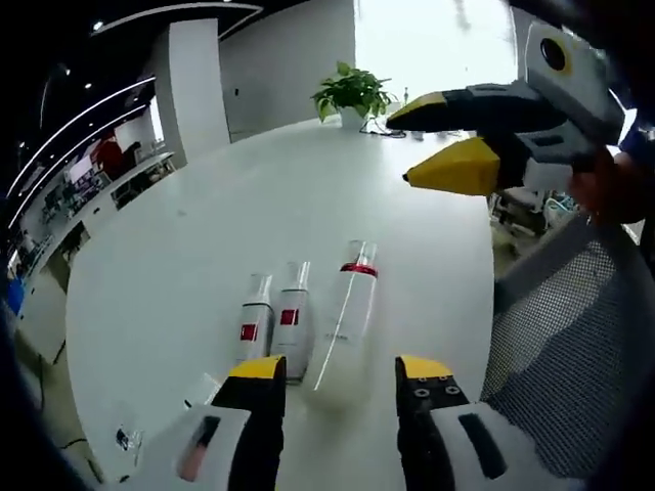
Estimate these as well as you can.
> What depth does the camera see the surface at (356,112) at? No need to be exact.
85 cm
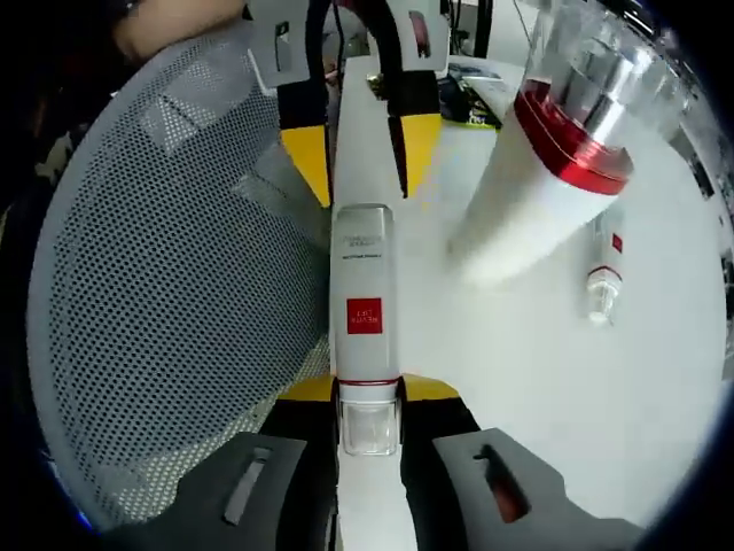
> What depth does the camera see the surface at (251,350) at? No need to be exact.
13 cm
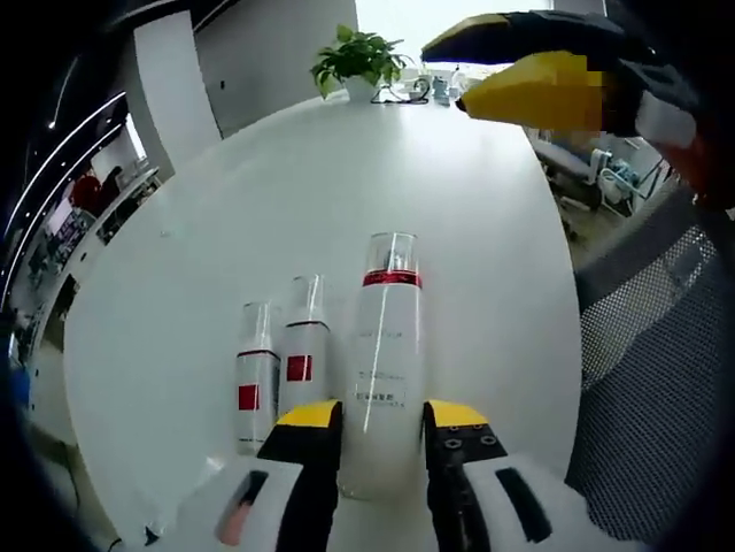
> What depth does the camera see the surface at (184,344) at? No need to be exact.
17 cm
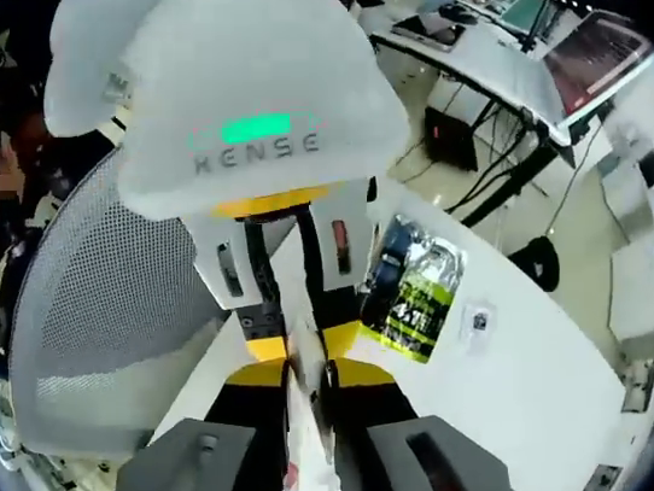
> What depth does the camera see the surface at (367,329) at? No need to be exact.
27 cm
